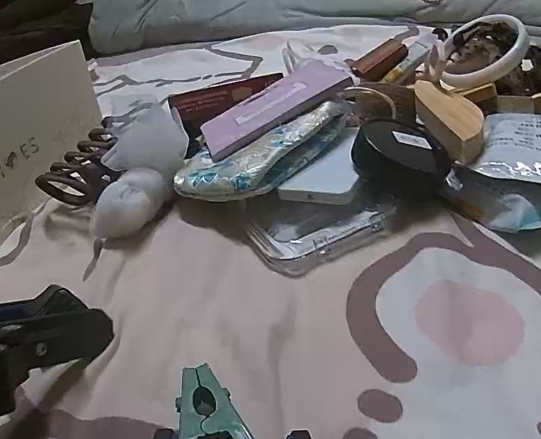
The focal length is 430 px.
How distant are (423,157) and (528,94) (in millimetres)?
133

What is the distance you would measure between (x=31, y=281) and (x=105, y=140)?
4.34 inches

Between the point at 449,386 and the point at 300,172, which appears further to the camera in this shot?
the point at 300,172

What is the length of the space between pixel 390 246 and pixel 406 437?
3.63 inches

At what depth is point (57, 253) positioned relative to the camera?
0.791 ft

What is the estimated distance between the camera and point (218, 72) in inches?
20.21

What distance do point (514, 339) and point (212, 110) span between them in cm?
25.3

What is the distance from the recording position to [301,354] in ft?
0.46

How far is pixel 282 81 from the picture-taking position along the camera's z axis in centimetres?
29.0

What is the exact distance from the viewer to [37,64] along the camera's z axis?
299mm

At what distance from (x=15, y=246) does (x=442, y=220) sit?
0.872 feet

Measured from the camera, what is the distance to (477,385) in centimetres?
11.9

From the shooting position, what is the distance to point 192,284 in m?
0.18

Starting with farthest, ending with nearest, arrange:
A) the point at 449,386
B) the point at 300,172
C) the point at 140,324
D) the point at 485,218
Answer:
the point at 300,172 > the point at 485,218 > the point at 140,324 > the point at 449,386

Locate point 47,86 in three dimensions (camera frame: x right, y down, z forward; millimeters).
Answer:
(-178, -123, 314)

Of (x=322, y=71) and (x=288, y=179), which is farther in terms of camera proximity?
(x=322, y=71)

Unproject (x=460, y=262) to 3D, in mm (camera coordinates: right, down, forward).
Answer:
(80, 14, 169)

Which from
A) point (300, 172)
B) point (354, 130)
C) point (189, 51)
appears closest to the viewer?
point (300, 172)

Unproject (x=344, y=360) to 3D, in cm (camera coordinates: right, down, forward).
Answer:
(2.5, 4.6, 13.6)

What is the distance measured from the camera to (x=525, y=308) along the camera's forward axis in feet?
0.47

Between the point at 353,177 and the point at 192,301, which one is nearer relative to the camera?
the point at 192,301

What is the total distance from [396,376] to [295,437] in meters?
0.04

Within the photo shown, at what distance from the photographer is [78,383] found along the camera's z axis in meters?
0.14
